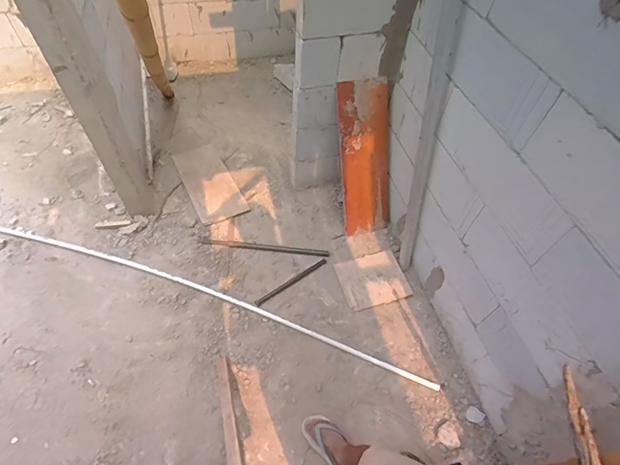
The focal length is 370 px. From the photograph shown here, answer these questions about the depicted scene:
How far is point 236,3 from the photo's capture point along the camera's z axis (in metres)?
2.283

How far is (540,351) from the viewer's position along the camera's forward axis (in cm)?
102.5

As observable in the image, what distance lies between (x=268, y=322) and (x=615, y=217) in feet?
3.761

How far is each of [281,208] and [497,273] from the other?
3.371 ft

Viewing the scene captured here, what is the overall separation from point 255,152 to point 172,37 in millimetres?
1013

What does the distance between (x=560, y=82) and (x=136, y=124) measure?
1693 millimetres

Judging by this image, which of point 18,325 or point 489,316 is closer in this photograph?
point 489,316

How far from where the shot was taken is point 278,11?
2.385 meters

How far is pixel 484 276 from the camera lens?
1.200 metres

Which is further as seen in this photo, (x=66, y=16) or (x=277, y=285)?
(x=277, y=285)

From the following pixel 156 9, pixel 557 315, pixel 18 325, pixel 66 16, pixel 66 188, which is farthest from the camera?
pixel 156 9

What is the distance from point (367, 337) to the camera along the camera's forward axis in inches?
58.35

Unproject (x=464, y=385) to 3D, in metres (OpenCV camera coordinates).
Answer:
(0.574, 0.569, 1.365)

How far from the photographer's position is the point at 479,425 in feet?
4.305

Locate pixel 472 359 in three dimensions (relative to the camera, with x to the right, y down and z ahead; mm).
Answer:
(596, 467, 1343)

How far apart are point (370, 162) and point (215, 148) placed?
0.911 meters

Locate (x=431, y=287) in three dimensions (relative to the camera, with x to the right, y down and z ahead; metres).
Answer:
(0.505, 0.228, 1.518)

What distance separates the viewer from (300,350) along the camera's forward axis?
4.658 ft

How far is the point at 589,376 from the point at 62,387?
1.621 m

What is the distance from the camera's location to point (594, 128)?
803 mm

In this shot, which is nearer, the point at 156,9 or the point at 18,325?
the point at 18,325

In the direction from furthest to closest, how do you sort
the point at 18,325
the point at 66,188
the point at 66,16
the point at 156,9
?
the point at 156,9 > the point at 66,188 > the point at 18,325 > the point at 66,16

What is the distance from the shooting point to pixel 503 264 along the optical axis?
44.22 inches
